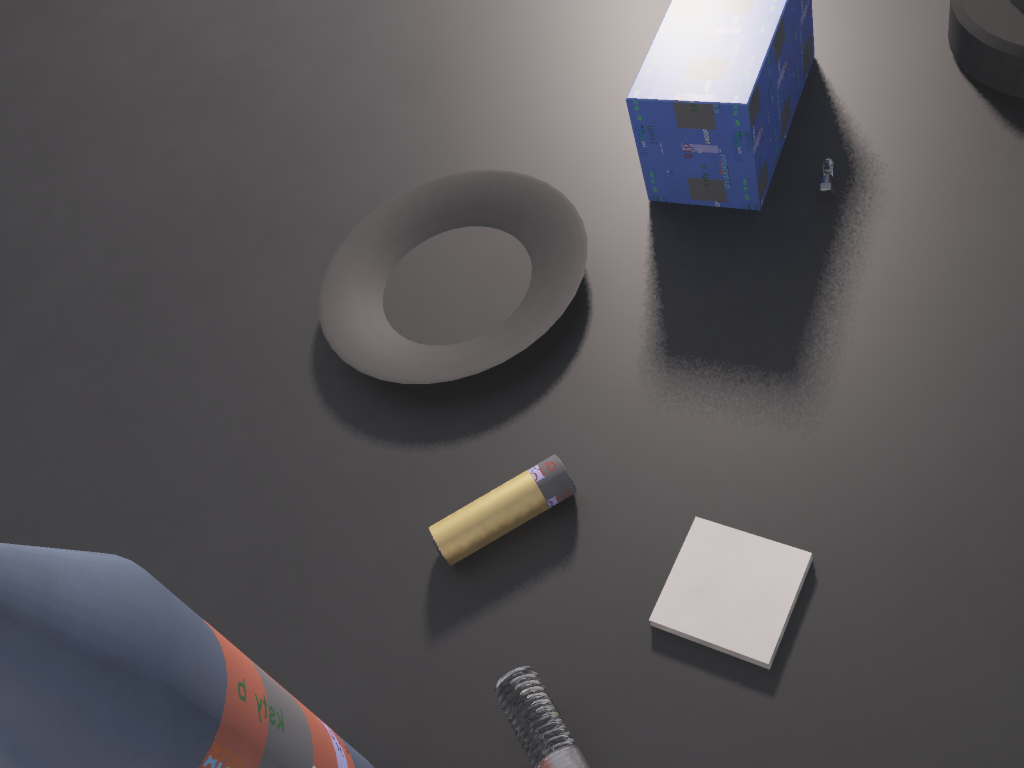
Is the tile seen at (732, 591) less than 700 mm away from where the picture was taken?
Yes
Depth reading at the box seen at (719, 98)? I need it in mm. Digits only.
548
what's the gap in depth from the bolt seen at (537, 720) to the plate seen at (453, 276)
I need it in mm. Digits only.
198
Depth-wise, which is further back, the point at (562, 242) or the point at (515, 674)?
point at (562, 242)
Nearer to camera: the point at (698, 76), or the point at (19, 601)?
point at (19, 601)
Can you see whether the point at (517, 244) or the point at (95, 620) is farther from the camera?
point at (517, 244)
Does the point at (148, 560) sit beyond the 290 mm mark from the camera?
Yes
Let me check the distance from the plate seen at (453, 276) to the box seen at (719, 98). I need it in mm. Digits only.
179
